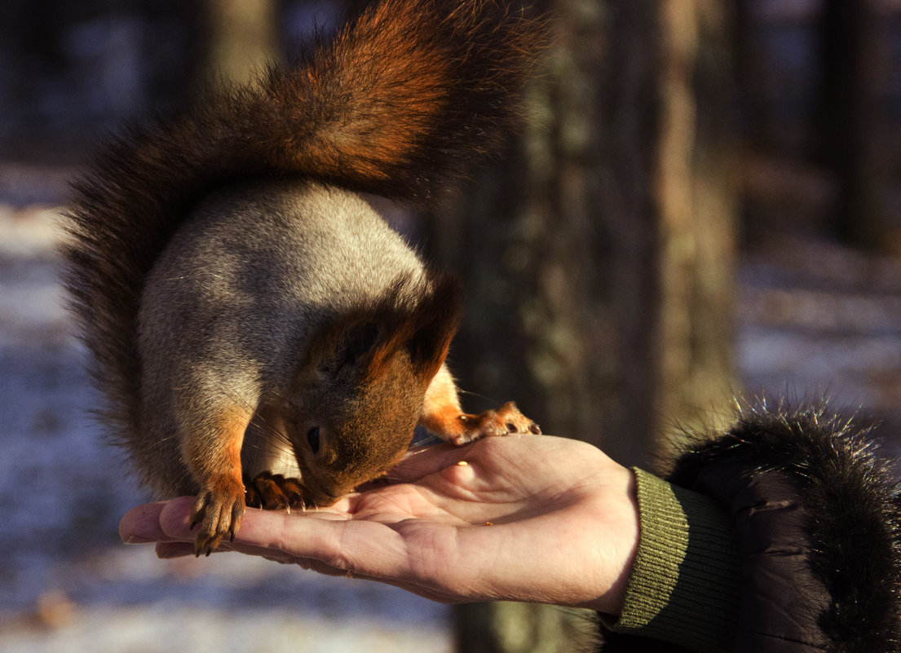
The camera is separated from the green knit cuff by 0.484 metres.
